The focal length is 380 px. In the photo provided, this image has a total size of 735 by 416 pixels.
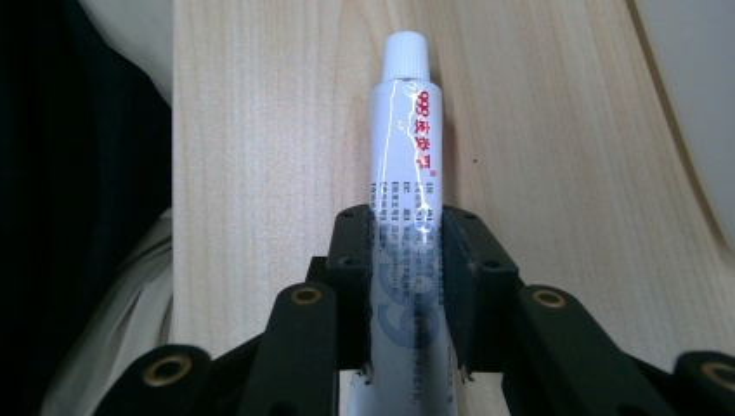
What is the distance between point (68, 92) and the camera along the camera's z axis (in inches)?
8.21

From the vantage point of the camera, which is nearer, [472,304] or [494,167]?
[472,304]

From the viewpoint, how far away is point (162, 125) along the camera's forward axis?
232 millimetres

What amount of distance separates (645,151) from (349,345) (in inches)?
4.17

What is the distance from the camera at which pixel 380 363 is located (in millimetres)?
76

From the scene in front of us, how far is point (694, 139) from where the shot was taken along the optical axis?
10.2 cm

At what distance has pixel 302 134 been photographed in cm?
12.9

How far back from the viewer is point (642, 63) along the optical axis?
0.119 meters

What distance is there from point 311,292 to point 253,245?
0.208ft

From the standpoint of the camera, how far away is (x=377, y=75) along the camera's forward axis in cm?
13.0

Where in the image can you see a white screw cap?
[406,56]

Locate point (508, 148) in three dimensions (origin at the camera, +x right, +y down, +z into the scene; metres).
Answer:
(0.045, -0.019, 0.119)

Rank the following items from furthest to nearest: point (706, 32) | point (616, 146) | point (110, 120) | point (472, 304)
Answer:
point (110, 120), point (616, 146), point (706, 32), point (472, 304)

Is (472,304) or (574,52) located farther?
(574,52)

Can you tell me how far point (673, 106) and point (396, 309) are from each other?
0.327 ft

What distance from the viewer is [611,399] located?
0.044 meters

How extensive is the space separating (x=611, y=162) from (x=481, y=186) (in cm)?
3.9

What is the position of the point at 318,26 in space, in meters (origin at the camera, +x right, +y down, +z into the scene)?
(-0.018, -0.066, 0.137)
